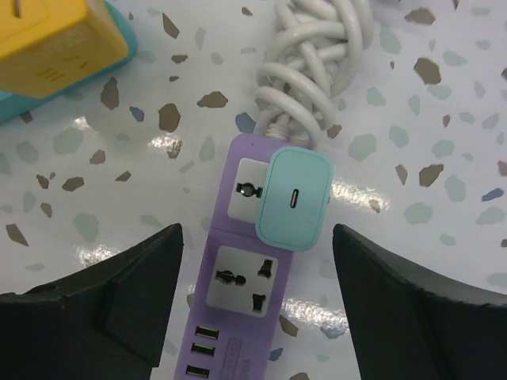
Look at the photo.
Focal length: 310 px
> After rotating the picture a whole turn, is the yellow cube socket on the left or right of the purple power strip?
left
> Drawing a vertical divider line midway between the purple power strip and the yellow cube socket, which side of it is the purple power strip on, right or left?
right
